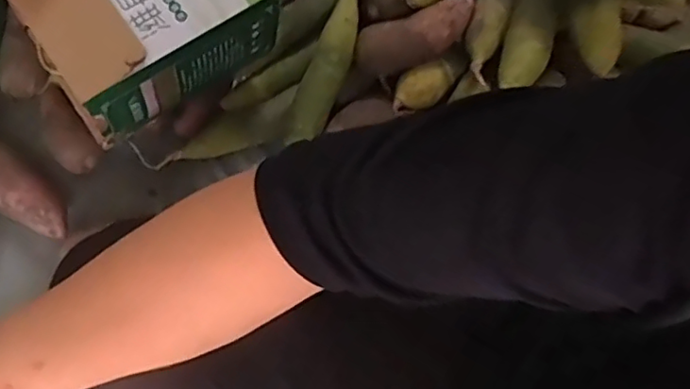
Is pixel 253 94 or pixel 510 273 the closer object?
pixel 510 273

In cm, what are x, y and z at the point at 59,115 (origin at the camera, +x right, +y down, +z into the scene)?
(-38.8, -10.7, 78.0)

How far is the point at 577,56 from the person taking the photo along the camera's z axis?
2.864ft

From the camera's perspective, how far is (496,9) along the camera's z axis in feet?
2.766

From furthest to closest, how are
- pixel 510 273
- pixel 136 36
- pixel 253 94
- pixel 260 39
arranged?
pixel 253 94 → pixel 260 39 → pixel 136 36 → pixel 510 273

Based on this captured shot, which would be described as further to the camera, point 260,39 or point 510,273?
point 260,39

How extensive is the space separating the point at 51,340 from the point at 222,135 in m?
0.605

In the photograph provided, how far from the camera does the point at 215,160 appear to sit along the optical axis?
2.803ft

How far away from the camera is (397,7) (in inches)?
35.02

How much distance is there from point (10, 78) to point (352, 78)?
484 millimetres

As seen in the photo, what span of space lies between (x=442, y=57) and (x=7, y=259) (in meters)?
0.635

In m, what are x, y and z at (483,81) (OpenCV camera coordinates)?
(0.171, -0.147, 0.831)

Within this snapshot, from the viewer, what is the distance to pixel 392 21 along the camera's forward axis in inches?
34.21

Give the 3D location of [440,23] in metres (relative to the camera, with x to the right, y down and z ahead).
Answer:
(0.118, -0.224, 0.828)

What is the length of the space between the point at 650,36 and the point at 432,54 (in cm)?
27.6

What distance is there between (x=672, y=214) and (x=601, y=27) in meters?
0.689

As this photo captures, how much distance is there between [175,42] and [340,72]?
25.4 centimetres

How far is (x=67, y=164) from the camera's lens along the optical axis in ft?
2.533

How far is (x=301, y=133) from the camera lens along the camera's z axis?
32.49 inches

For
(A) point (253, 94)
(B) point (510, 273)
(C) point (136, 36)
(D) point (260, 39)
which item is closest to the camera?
(B) point (510, 273)

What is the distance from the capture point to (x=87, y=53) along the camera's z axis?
0.640 meters

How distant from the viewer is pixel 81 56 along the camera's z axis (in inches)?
25.14
